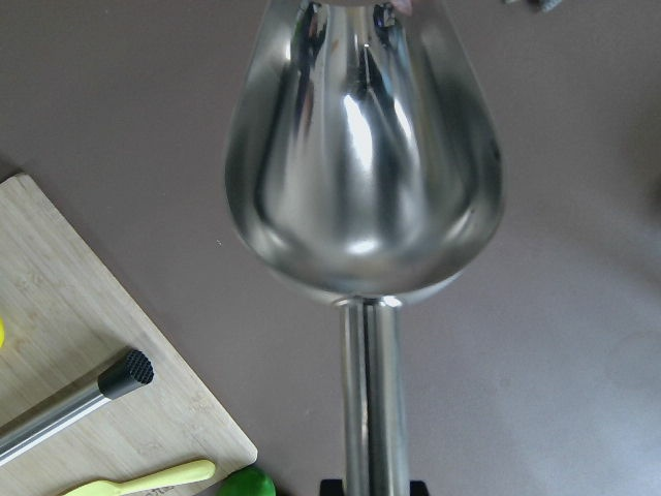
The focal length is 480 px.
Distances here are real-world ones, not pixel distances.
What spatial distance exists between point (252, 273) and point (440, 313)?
17.7 cm

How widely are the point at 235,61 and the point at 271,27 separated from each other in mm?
249

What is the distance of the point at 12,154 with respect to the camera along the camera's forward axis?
1.215 feet

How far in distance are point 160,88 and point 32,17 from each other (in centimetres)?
9.9

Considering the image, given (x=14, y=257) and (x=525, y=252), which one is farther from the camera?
(x=525, y=252)

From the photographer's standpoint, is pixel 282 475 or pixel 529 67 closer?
pixel 529 67

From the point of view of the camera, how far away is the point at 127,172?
0.38 metres

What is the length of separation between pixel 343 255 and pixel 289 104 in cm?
4.1

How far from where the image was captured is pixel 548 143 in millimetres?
401

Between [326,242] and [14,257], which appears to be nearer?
[326,242]

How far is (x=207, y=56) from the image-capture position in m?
0.36

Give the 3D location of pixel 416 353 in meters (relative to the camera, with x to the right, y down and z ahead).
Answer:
(0.081, 0.103, 0.456)

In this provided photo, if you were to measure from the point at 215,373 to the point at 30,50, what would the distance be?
30.1 centimetres

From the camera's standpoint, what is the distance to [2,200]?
365 millimetres

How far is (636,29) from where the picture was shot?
378 mm

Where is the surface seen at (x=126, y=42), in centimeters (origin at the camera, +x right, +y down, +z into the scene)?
(-15.2, -15.0, 35.2)

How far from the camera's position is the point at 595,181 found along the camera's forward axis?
41.5cm

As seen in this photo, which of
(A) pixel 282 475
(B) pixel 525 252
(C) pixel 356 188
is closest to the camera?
(C) pixel 356 188

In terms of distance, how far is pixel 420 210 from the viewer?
12.1cm

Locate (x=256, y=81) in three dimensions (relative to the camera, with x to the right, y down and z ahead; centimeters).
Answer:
(-2.1, -4.6, 13.3)

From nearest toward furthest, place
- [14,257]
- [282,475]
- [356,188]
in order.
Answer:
[356,188] < [14,257] < [282,475]

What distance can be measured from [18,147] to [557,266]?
0.47m

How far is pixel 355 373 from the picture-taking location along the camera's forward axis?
4.15 inches
